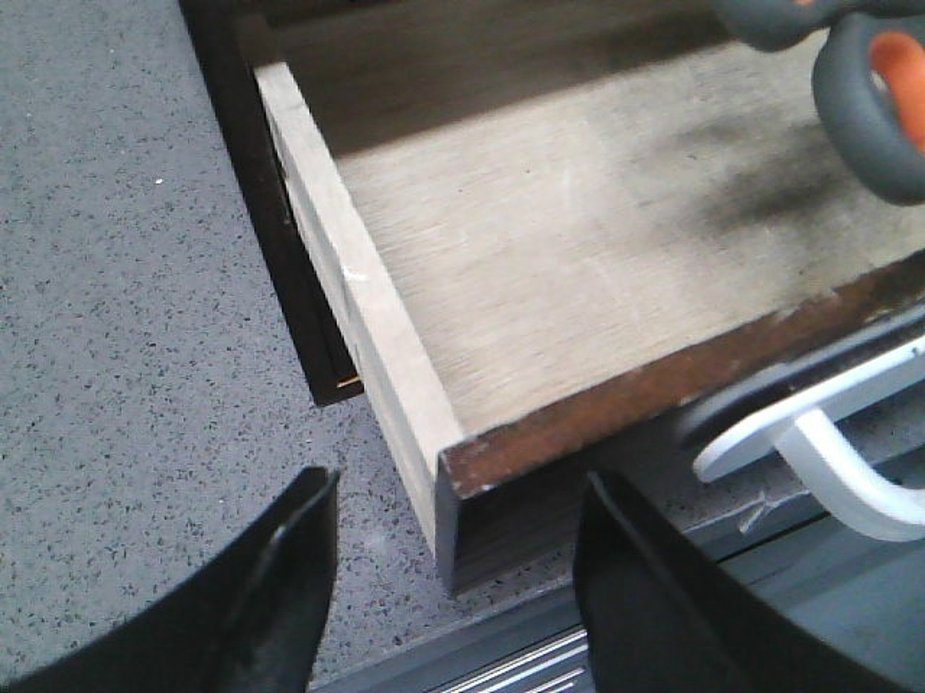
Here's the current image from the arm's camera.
From the fingertips, the distance to the grey-and-orange scissors handle at (866, 103) comes to 13.4 centimeters.
The camera's distance to the white curved bar at (825, 432) comes out to 15.1 centimeters.
To line up with the white curved bar at (825, 432), the gripper must shift right.
